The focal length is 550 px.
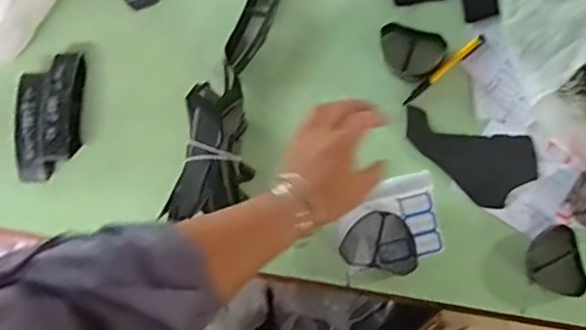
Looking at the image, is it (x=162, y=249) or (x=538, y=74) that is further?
(x=538, y=74)

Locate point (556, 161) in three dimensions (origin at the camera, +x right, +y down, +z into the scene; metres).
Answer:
(0.325, -0.003, 0.631)

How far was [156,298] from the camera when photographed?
393 mm

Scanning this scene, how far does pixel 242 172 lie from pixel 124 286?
310mm

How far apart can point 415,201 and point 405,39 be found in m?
0.205

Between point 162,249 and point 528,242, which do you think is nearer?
point 162,249

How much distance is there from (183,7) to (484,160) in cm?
43.2

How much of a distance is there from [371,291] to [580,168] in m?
0.297

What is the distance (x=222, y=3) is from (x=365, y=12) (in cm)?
18.5

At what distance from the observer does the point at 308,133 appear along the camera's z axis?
55.0 cm

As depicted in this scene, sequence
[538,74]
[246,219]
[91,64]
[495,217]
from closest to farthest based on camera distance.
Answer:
[246,219] < [538,74] < [495,217] < [91,64]

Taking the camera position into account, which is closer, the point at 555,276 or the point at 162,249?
the point at 162,249

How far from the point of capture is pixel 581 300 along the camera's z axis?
596mm

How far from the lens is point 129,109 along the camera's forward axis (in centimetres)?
74.6

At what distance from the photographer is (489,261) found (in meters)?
0.639

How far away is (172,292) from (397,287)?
33.9 cm

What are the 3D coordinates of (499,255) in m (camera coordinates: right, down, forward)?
(0.250, 0.110, 0.637)

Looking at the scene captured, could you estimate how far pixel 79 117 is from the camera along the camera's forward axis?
2.477ft

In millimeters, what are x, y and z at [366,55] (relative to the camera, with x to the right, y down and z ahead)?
(97, -140, 694)

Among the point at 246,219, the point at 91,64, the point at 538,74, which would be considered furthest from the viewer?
the point at 91,64

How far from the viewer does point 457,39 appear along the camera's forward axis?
666 millimetres

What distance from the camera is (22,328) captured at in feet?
1.066

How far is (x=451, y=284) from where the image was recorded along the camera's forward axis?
2.125 ft
